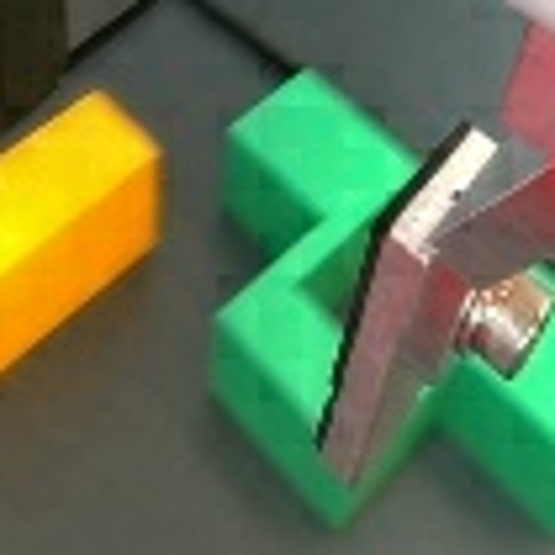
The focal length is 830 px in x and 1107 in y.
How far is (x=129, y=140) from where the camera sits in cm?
31.3

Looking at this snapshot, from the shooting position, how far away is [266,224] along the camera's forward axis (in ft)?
1.111

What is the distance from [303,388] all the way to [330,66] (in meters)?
0.160

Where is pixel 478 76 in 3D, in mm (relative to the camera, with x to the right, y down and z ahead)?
(80, -60, 371)

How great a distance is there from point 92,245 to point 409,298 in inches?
8.08

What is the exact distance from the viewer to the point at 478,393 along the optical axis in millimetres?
293

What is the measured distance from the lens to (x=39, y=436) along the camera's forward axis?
281 millimetres

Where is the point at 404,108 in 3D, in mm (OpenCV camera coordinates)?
(53, -54, 384)

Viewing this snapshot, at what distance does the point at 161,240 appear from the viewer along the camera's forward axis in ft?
1.117

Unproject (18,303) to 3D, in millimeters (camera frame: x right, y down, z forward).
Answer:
(-91, 6, 283)

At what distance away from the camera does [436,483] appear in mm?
298

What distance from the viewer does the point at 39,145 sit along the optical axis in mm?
305

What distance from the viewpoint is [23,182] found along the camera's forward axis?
0.293 metres

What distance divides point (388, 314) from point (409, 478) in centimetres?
18.4

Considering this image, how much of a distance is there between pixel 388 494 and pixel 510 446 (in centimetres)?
4.1

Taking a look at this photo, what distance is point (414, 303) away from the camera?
0.387ft

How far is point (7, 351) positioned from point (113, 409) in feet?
0.138

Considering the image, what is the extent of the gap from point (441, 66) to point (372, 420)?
26.2 cm

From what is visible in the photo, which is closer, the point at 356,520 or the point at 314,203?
the point at 356,520
